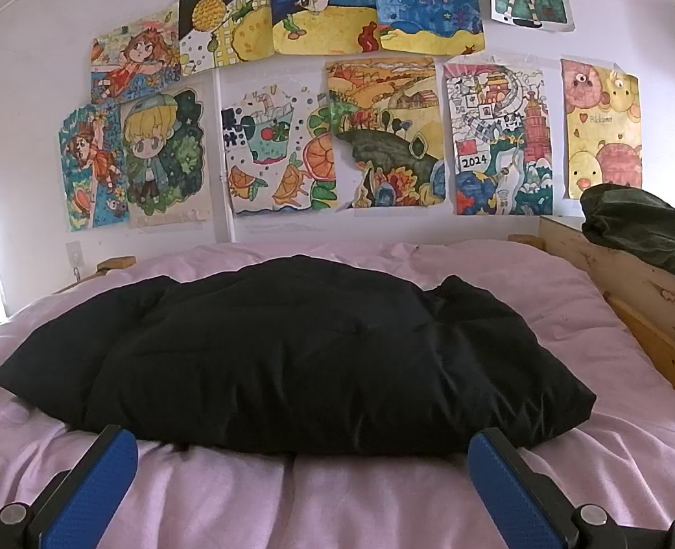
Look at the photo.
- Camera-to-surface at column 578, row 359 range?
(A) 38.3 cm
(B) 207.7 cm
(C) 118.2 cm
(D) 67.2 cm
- (A)
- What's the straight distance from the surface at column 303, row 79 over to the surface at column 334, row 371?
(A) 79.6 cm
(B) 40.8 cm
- (A)
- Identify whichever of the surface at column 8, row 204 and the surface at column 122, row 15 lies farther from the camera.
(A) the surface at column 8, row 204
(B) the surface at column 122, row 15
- (A)
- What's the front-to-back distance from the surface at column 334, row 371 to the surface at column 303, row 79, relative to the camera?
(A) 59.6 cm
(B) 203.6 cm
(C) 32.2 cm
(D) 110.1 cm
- (A)
